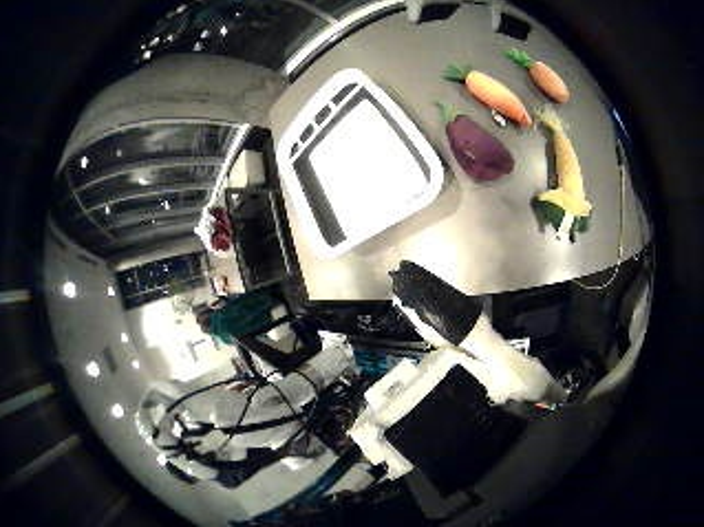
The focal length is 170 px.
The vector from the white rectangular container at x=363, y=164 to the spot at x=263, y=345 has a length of 1042 mm.
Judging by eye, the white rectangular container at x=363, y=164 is 375 mm from the camera.
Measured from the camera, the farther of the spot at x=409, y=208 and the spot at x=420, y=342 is the spot at x=420, y=342.
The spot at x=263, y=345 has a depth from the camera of 859 mm.
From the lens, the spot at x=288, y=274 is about 1575 mm away.
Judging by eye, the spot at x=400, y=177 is 333 mm from the camera.
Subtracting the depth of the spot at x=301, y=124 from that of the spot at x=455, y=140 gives -121 mm.
